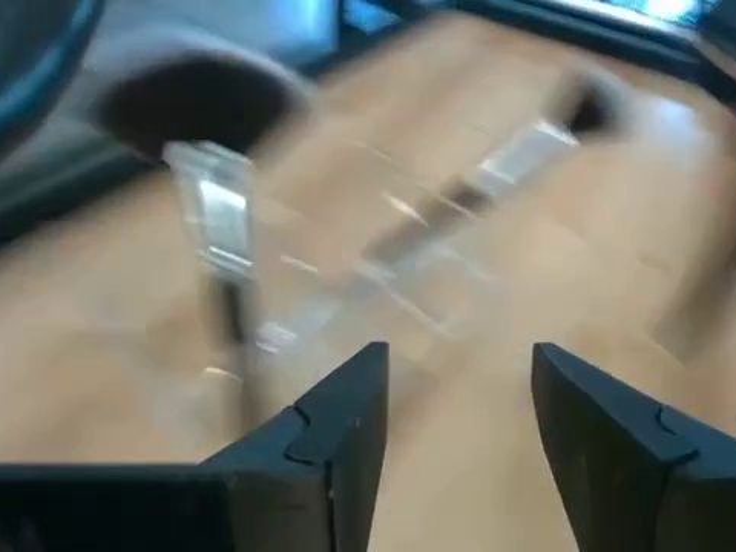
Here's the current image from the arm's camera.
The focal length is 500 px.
Question: Estimate the camera's range to the point at (x=676, y=331). [m] Format: JSON
Answer: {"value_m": 0.256}

Question: does the point at (x=123, y=229) sit further than 0.2 m away from the lens
Format: JSON
Answer: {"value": true}

Question: How far is the point at (x=494, y=417) from where the picture was taken in m? Format: JSON
Answer: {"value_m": 0.220}

Question: Depth ordering question: the point at (x=646, y=376) in front of the point at (x=640, y=405) relative to the camera? Format: JSON
Answer: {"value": false}

Question: What's the z-distance of the point at (x=650, y=508) from the camera in m? Format: JSON
Answer: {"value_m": 0.058}

Question: Determine whether the point at (x=571, y=476) is located at a distance greater than 0.15 m from the camera. Format: JSON
Answer: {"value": false}

Question: Roughly how far is the point at (x=571, y=476) from the point at (x=123, y=229) in the actual scene in m? Format: JSON
Answer: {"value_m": 0.286}

